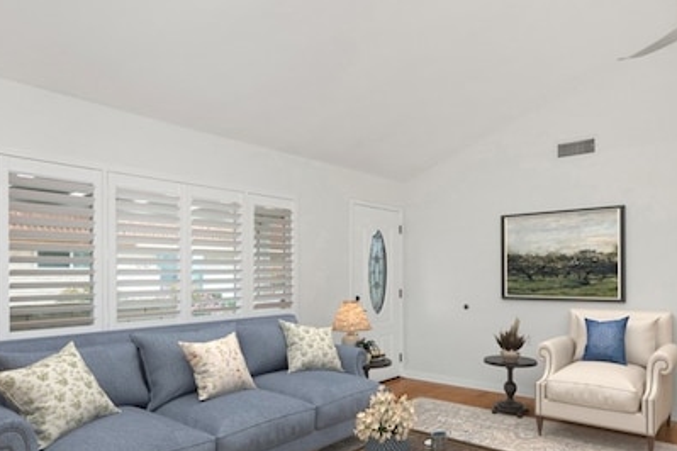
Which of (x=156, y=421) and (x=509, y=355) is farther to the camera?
(x=509, y=355)

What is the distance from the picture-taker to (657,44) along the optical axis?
9.52 ft

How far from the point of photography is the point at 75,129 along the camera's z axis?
11.5 ft

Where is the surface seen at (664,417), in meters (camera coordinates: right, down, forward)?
(2.58, 1.53, 3.67)

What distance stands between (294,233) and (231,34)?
2102mm

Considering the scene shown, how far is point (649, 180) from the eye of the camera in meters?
4.54

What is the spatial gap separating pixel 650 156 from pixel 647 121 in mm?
327

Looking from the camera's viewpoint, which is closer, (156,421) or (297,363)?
(156,421)

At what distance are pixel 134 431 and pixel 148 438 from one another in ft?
0.31

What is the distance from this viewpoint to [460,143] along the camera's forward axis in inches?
222

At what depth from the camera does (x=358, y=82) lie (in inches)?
162

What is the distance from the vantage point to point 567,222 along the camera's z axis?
16.3 ft

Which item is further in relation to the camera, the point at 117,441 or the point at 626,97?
the point at 626,97

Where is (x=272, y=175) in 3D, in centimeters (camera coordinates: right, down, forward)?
(-62, -45, 479)

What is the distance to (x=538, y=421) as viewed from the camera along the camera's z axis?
12.8ft

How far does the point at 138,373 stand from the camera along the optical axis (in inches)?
124

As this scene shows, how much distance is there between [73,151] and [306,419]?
238 centimetres

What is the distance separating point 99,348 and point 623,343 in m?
4.10

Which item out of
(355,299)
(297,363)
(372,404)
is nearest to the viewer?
(372,404)

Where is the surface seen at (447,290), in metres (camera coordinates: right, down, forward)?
(1.31, 0.80, 5.81)

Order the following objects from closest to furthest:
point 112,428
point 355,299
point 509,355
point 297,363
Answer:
point 112,428, point 297,363, point 509,355, point 355,299

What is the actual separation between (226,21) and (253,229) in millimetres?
1906

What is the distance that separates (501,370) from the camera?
5285 mm
